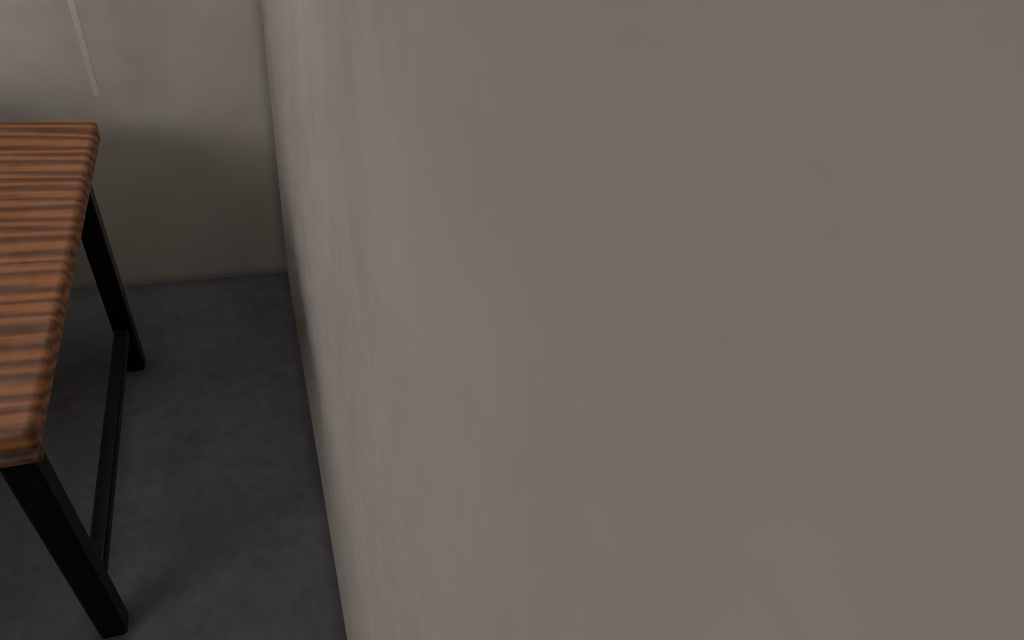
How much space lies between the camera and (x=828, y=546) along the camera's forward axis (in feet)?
0.384

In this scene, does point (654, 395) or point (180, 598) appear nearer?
point (654, 395)

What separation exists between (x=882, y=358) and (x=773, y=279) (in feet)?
0.084

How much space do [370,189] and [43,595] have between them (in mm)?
1811

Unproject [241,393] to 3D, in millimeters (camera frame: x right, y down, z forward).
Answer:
(-942, 256, 2299)

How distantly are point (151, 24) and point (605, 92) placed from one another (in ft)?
7.734

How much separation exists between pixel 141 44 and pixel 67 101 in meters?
0.309

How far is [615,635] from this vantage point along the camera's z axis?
0.667ft

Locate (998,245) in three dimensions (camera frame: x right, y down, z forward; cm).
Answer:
(6.2, -0.9, 8.4)

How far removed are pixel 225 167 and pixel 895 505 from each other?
264.2 centimetres

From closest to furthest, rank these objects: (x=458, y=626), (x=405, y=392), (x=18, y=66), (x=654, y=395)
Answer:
(x=654, y=395) → (x=458, y=626) → (x=405, y=392) → (x=18, y=66)

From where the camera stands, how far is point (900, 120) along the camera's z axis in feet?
0.310

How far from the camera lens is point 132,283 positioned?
2.613 m

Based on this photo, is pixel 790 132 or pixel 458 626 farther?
pixel 458 626

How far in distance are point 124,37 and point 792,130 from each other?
2.450 metres

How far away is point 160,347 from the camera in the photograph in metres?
2.401

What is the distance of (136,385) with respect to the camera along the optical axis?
225.9 cm

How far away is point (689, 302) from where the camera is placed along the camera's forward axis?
0.147 metres

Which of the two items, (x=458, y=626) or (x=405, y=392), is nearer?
(x=458, y=626)

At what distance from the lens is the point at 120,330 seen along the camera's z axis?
7.026ft

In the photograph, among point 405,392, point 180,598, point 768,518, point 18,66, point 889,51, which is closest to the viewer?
point 889,51

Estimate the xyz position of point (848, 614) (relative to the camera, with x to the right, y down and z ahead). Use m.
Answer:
(0.058, 0.051, 0.115)

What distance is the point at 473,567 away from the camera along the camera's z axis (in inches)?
14.26
